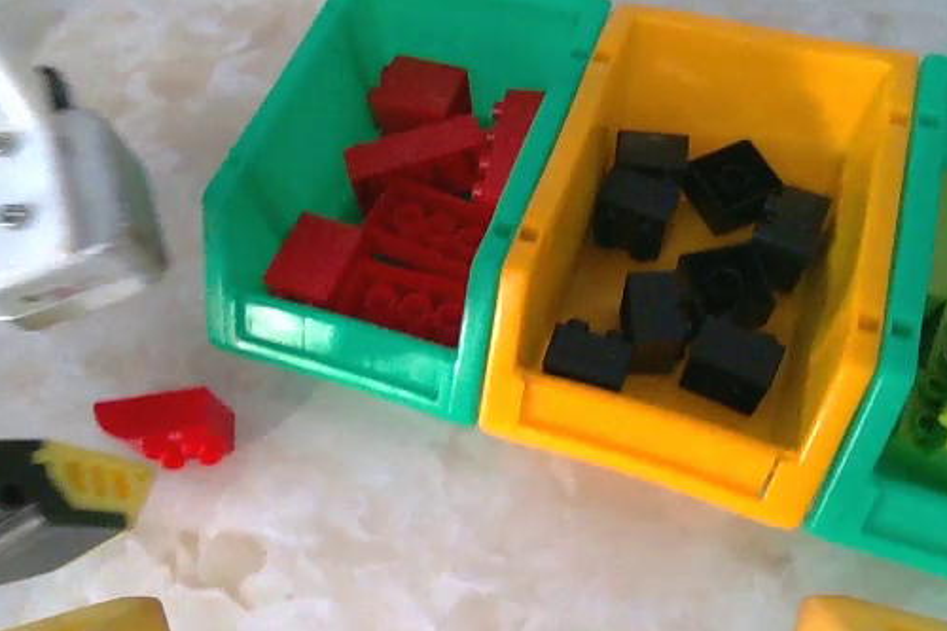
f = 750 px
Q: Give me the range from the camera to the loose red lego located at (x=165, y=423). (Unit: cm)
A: Approx. 29.6 cm
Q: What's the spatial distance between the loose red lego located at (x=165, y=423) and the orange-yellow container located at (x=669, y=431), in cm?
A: Approx. 19.5 cm
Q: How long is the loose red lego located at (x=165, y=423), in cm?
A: Approx. 4.8 cm
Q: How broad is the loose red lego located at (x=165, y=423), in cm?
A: Approx. 3.2 cm
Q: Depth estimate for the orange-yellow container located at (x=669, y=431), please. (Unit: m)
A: Approx. 0.262 m
